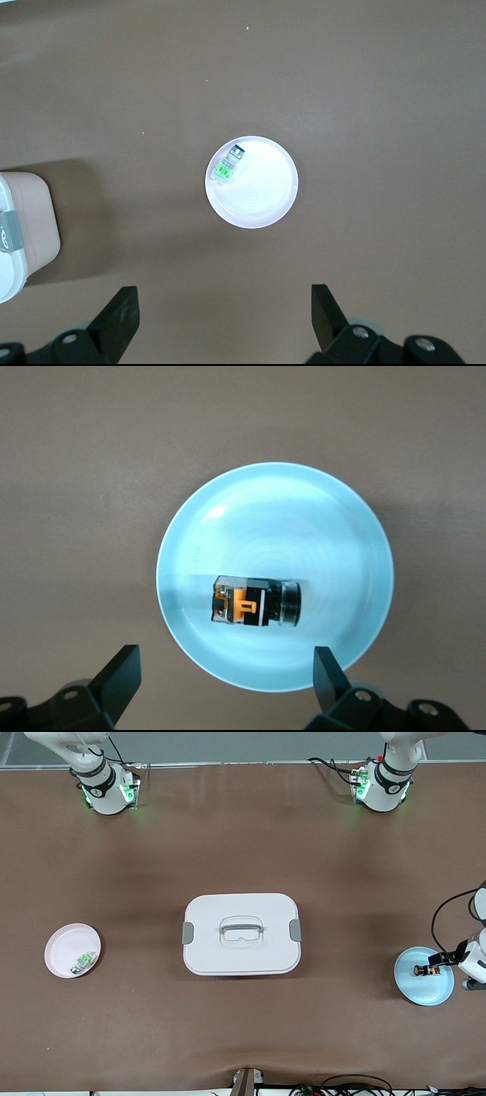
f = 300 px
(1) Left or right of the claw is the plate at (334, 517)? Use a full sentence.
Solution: In this image, the plate at (334, 517) sits on the gripper's right.
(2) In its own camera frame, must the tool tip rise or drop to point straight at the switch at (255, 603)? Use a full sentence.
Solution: To point straight at the switch at (255, 603), the robot's hand shifts in its camera picture up.
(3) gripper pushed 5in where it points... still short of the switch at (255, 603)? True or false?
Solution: False.
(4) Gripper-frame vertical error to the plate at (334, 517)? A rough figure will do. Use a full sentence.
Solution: Measured in the wrist cam image, the plate at (334, 517)'s vertical distance from the end effector's aim line is 3in up.
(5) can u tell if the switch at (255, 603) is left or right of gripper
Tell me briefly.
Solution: The switch at (255, 603) lies to the gripper's right.
